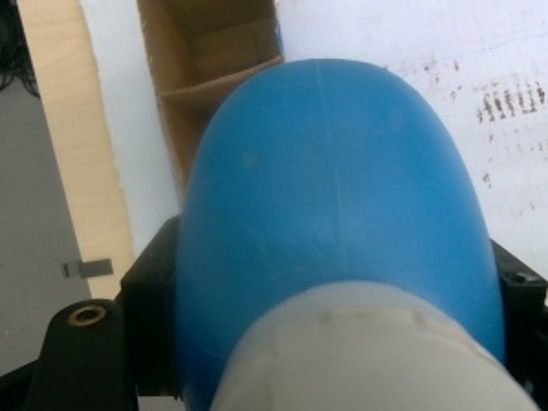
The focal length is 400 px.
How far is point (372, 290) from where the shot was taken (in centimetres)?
6.4

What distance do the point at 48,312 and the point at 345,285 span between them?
1.384 m

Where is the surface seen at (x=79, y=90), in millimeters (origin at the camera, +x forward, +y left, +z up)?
(490, 239, 141)

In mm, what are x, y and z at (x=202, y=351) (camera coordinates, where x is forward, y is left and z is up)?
(71, 13, -26)

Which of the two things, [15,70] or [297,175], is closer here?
[297,175]

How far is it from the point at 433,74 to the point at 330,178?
420mm

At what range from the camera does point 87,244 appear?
1.671 ft

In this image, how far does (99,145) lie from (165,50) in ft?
0.676

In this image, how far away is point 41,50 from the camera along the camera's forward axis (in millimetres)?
494

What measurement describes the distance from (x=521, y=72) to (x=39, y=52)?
22.16 inches

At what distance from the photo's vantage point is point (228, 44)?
1.468ft

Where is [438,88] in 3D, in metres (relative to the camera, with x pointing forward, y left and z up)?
(0.434, -0.180, 0.127)

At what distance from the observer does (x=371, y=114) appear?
0.256ft

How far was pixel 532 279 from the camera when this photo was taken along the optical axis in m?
0.076

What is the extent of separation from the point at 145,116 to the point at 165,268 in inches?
17.13

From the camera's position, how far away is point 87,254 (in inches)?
20.10

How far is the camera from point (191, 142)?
0.341m

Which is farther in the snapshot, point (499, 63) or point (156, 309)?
point (499, 63)

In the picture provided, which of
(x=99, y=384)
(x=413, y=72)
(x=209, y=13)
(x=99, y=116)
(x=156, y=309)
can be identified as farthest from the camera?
(x=99, y=116)

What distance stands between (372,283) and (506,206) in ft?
1.456

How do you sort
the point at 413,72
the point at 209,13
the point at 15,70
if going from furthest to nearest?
1. the point at 15,70
2. the point at 413,72
3. the point at 209,13

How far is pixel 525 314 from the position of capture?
0.076m

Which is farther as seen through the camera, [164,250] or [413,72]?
[413,72]
